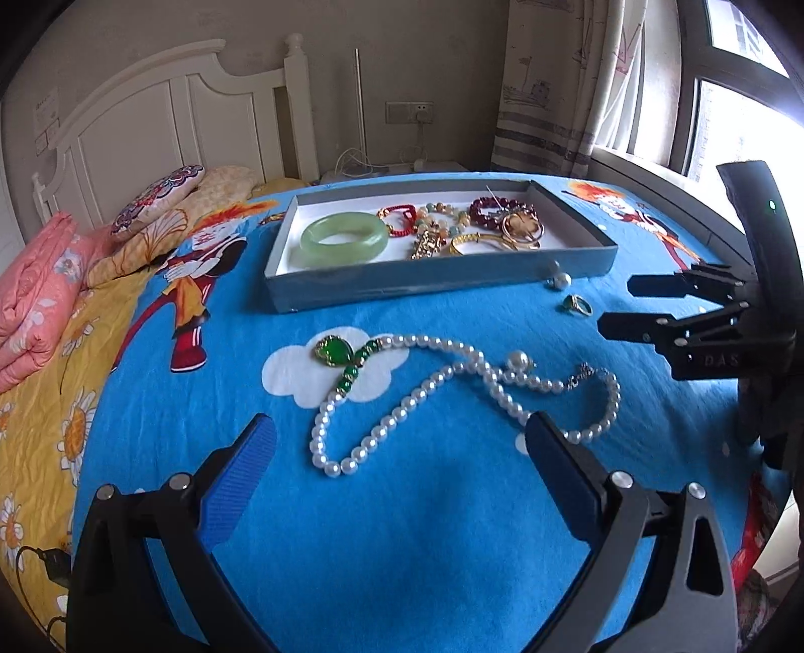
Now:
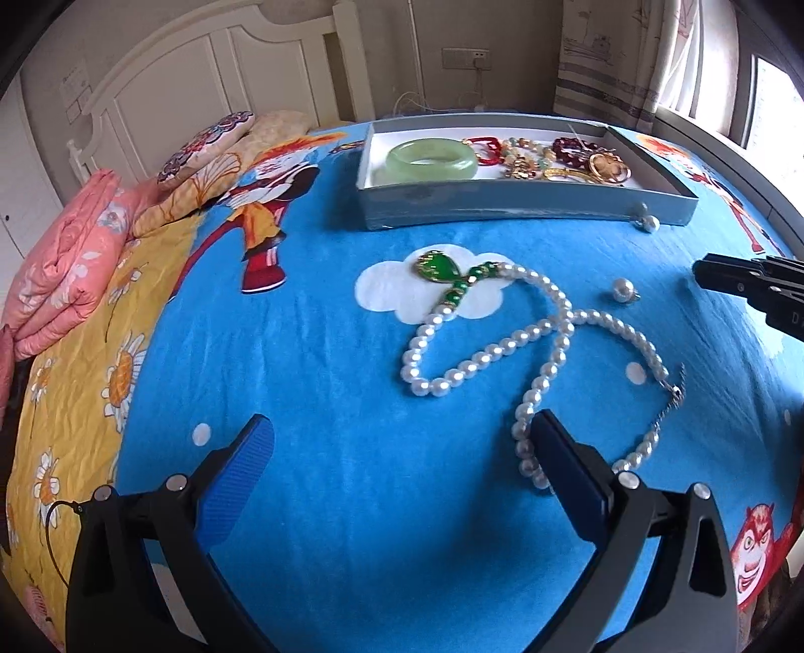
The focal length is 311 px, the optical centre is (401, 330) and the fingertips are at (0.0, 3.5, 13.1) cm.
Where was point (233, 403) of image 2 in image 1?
[163, 473]
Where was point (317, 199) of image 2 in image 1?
[240, 277]
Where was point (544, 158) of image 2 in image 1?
[458, 224]
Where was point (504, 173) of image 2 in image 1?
[413, 245]
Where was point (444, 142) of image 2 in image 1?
[359, 216]
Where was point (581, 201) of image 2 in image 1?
[483, 271]
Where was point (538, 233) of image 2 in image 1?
[438, 308]
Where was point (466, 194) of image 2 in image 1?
[366, 276]
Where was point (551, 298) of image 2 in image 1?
[442, 376]
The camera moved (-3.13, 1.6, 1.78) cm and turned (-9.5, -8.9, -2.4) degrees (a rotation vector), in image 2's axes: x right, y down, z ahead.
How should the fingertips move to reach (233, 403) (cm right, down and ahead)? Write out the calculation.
Match in image 1: (163, 473)
Lens distortion: too large to triangulate
Depth by eye: about 13.6 cm
Right of the camera: about -8.4 cm
Down from the camera: about 3.6 cm
Offset = (right, down, depth) - fingertips = (-8.4, 3.6, 13.6) - (0.0, 3.5, 13.1) = (-8.4, 0.1, 0.5) cm
Is that point where the fingertips would close? no
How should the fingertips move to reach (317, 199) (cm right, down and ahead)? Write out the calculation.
Match in image 1: (240, 277)
Lens distortion: too large to triangulate
Depth by eye: about 24.2 cm
Right of the camera: about -7.1 cm
Down from the camera: about -11.3 cm
Offset = (right, down, depth) - fingertips = (-7.1, -11.3, 24.2) - (0.0, 3.5, 13.1) = (-7.1, -14.8, 11.1) cm
Is that point where the fingertips would close? no
